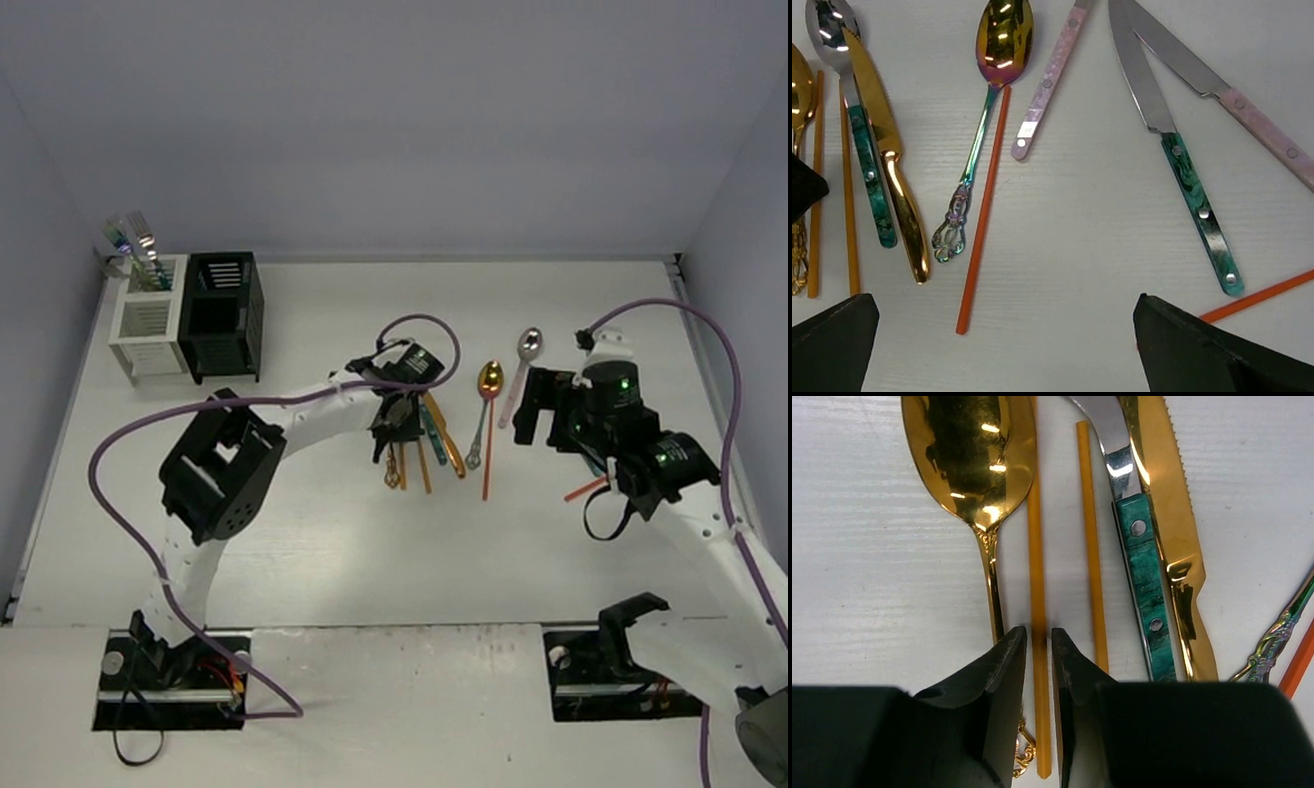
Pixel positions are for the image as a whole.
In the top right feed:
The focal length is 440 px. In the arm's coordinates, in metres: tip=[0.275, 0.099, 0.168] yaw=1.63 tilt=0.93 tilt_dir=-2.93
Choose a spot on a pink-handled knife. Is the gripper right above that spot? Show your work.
Pink-handled knife: pixel (1274, 132)
Going straight down, the gripper lands at: (1054, 284)
Offset right in the picture ≈ 0.145 m
Offset up in the picture ≈ 0.099 m
Picture right, in the arm's axes = (cos(yaw), sin(yaw)) = (cos(1.63), sin(1.63)) = (-0.059, 0.998)
Picture up, in the arm's axes = (-sin(yaw), cos(yaw)) = (-0.998, -0.059)
Move = offset right × picture right + offset up × picture up = 0.145 × (-0.059, 0.998) + 0.099 × (-0.998, -0.059) = (-0.107, 0.139) m
Goal = tip + move = (0.275, 0.099) + (-0.107, 0.139) = (0.168, 0.238) m
Length of the move = √((-0.107)² + 0.139²) = 0.175 m
Lined up (within 0.02 m)? 0.175 ≥ 0.02, so no
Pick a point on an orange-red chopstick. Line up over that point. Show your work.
Orange-red chopstick: pixel (983, 211)
Going straight down, the gripper lands at: (1054, 284)
Offset right in the picture ≈ -0.051 m
Offset up in the picture ≈ 0.054 m
Picture right, in the arm's axes = (cos(yaw), sin(yaw)) = (cos(1.63), sin(1.63)) = (-0.059, 0.998)
Picture up, in the arm's axes = (-sin(yaw), cos(yaw)) = (-0.998, -0.059)
Move = offset right × picture right + offset up × picture up = -0.051 × (-0.059, 0.998) + 0.054 × (-0.998, -0.059) = (-0.051, -0.054) m
Goal = tip + move = (0.275, 0.099) + (-0.051, -0.054) = (0.224, 0.045) m
Length of the move = √((-0.051)² + (-0.054)²) = 0.074 m
Lined up before the move (within 0.02 m)? 0.074 ≥ 0.02, so no
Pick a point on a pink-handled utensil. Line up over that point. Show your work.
Pink-handled utensil: pixel (1052, 83)
Going straight down, the gripper lands at: (1054, 284)
Offset right in the picture ≈ 0.002 m
Offset up in the picture ≈ 0.144 m
Picture right, in the arm's axes = (cos(yaw), sin(yaw)) = (cos(1.63), sin(1.63)) = (-0.059, 0.998)
Picture up, in the arm's axes = (-sin(yaw), cos(yaw)) = (-0.998, -0.059)
Move = offset right × picture right + offset up × picture up = 0.002 × (-0.059, 0.998) + 0.144 × (-0.998, -0.059) = (-0.144, -0.006) m
Goal = tip + move = (0.275, 0.099) + (-0.144, -0.006) = (0.131, 0.093) m
Length of the move = √((-0.144)² + (-0.006)²) = 0.144 m
Lined up before the move (within 0.02 m)? 0.144 ≥ 0.02, so no
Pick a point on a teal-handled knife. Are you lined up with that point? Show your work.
Teal-handled knife: pixel (1185, 178)
Going straight down, the gripper lands at: (1054, 284)
Offset right in the picture ≈ 0.089 m
Offset up in the picture ≈ 0.071 m
Picture right, in the arm's axes = (cos(yaw), sin(yaw)) = (cos(1.63), sin(1.63)) = (-0.059, 0.998)
Picture up, in the arm's axes = (-sin(yaw), cos(yaw)) = (-0.998, -0.059)
Move = offset right × picture right + offset up × picture up = 0.089 × (-0.059, 0.998) + 0.071 × (-0.998, -0.059) = (-0.076, 0.085) m
Goal = tip + move = (0.275, 0.099) + (-0.076, 0.085) = (0.199, 0.184) m
Length of the move = √((-0.076)² + 0.085²) = 0.114 m
Lined up (within 0.02 m)? 0.114 ≥ 0.02, so no
